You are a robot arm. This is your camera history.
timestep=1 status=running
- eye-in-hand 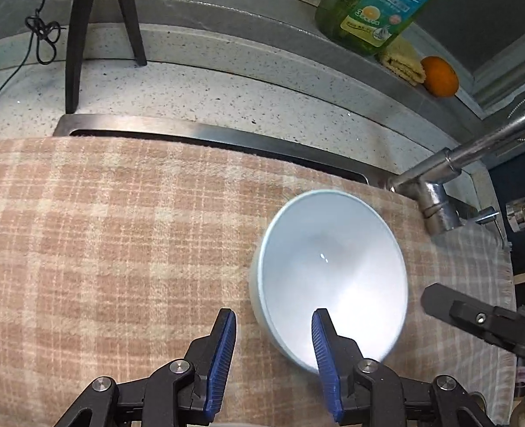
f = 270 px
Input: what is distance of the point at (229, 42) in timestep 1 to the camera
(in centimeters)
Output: ~25.9 centimetres
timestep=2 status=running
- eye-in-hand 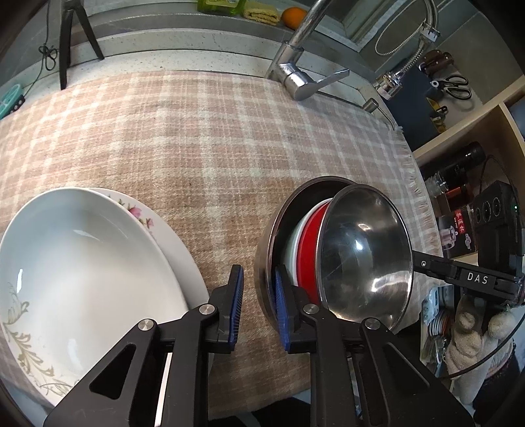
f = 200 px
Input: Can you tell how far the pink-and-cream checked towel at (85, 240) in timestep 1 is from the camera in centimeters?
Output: ~15.0 centimetres
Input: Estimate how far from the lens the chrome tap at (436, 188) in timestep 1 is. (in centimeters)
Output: ~26.2 centimetres
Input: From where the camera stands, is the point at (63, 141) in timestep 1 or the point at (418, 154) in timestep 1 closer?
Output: The point at (63, 141) in timestep 1
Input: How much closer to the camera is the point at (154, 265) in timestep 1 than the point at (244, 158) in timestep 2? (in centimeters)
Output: 4.7 centimetres
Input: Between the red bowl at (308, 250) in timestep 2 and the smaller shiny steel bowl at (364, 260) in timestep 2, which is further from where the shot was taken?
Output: The smaller shiny steel bowl
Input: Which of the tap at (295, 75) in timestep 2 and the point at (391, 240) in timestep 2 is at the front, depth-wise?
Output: The point at (391, 240) in timestep 2
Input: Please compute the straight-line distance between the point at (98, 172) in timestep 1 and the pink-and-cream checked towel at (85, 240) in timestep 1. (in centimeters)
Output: ~5.2 centimetres
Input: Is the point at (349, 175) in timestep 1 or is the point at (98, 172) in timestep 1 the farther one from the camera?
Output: The point at (349, 175) in timestep 1
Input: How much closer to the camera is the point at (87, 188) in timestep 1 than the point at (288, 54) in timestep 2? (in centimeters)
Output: 6.9 centimetres
